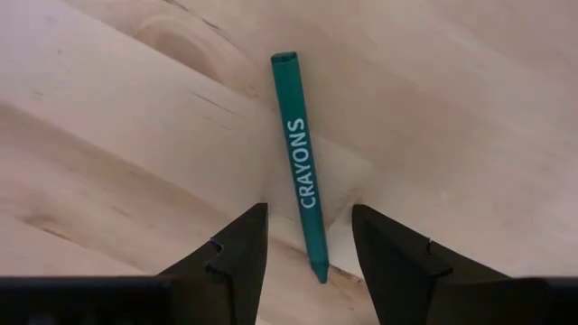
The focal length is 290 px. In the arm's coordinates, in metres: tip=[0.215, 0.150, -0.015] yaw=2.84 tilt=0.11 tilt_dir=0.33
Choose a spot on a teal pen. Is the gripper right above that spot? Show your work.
Teal pen: pixel (284, 60)
Spot straight below the gripper: (315, 213)
Offset right in the image ≈ -0.012 m
Offset up in the image ≈ 0.054 m
Image right, in the arm's axes = (cos(yaw), sin(yaw)) = (cos(2.84), sin(2.84)) = (-0.955, 0.297)
Image up, in the arm's axes = (-sin(yaw), cos(yaw)) = (-0.297, -0.955)
Move = offset right · image right + offset up · image up = -0.012 · (-0.955, 0.297) + 0.054 · (-0.297, -0.955) = (-0.005, -0.055) m
Target = tip + move = (0.215, 0.150) + (-0.005, -0.055) = (0.210, 0.095) m
Length of the move = √((-0.005)² + (-0.055)²) = 0.055 m
Lined up (within 0.02 m)? 0.055 ≥ 0.02, so no
